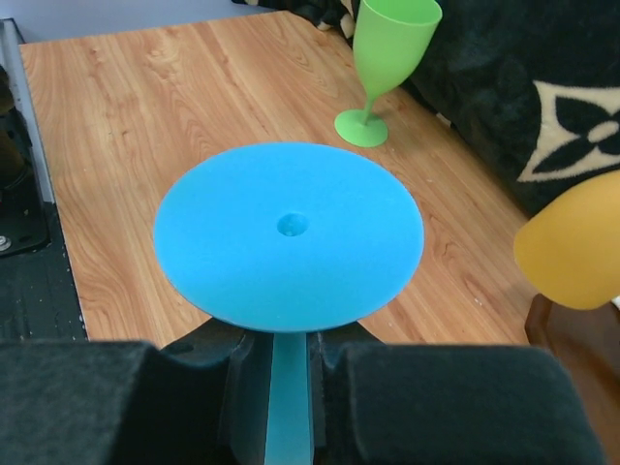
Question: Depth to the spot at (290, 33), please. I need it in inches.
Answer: Its depth is about 24.6 inches.

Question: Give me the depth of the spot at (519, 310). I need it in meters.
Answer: Around 0.392 meters.

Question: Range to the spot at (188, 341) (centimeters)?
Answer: Somewhere near 7.8 centimeters.

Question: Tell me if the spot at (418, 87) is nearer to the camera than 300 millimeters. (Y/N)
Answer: N.

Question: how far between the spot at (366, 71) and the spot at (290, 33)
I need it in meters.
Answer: Straight line: 0.274 meters.

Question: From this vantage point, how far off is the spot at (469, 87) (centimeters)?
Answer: Its depth is about 42.9 centimeters.

